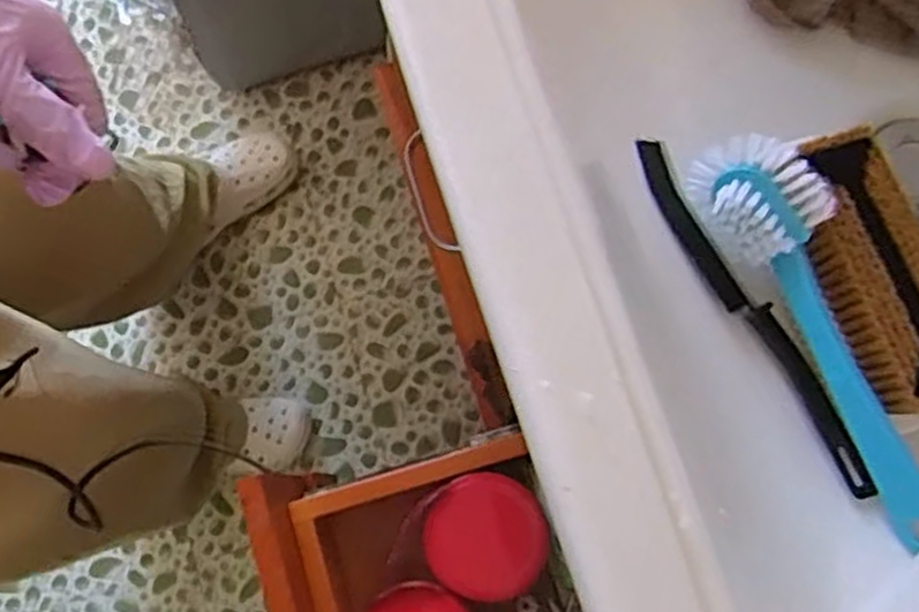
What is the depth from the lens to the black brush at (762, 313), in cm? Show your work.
Edges: (635, 145), (876, 496)
Actual size parallel to the image plane ≈ 21.9 cm
Size in pixels = sqrt((876 - 635)^2 + (496 - 145)^2) = 426 px
Focal length ≈ 830 px
Distance = focal length * actual size / size in pixels = 830 * 21.9 / 426 = 42.7 cm
